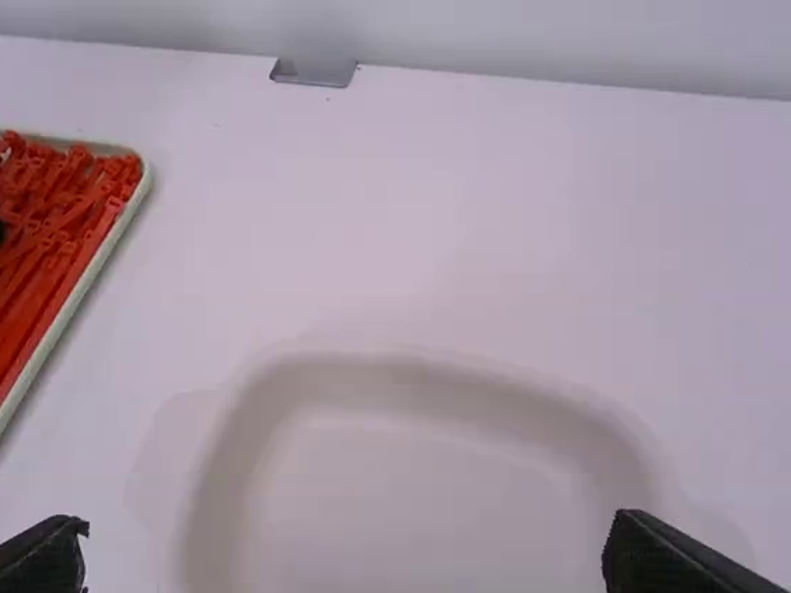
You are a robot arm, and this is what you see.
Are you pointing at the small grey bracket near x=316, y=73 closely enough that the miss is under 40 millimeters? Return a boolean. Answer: False
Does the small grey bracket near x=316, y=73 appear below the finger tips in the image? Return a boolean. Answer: False.
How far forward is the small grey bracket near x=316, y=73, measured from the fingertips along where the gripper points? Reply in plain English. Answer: 411 millimeters ahead.
